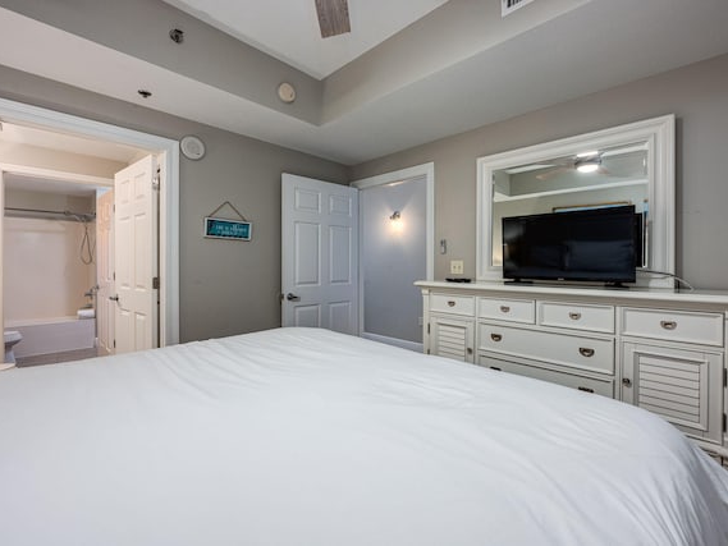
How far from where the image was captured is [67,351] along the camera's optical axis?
15.3 feet

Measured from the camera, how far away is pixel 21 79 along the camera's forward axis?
1975mm

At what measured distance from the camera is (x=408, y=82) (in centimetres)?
212

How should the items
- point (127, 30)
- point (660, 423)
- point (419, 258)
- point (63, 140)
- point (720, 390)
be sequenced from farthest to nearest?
point (419, 258) > point (63, 140) > point (127, 30) > point (720, 390) > point (660, 423)

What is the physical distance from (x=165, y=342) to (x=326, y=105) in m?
2.25

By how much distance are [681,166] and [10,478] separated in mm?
2995

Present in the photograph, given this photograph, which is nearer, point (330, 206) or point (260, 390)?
point (260, 390)

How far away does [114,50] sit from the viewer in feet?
5.83

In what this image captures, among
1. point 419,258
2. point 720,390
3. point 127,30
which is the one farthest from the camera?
point 419,258

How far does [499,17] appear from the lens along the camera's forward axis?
5.61 feet

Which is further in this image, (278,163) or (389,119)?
(278,163)

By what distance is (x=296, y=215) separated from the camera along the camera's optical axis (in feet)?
10.5

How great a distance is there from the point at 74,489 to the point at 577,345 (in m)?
2.15

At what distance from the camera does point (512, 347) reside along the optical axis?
213cm

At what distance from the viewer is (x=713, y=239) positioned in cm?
184

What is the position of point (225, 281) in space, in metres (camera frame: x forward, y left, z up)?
(2.86, 1.19, -0.08)

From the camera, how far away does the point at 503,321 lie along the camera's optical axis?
2.17 meters

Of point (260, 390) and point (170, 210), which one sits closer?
point (260, 390)

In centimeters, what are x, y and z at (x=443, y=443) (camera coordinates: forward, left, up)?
(75, -18, -39)

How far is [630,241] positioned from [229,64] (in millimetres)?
2745

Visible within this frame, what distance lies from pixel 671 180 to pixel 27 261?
7.63 meters

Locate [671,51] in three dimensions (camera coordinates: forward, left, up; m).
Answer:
(1.79, -1.64, 1.19)

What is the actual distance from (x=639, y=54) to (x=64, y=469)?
9.38ft
